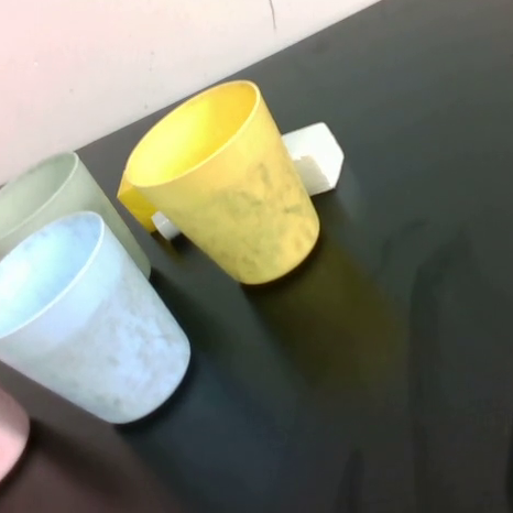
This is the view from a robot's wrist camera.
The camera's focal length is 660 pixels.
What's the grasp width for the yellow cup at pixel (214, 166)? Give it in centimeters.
I'd put it at 6.7 cm.

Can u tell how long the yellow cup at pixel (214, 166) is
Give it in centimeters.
10.7 cm or so.

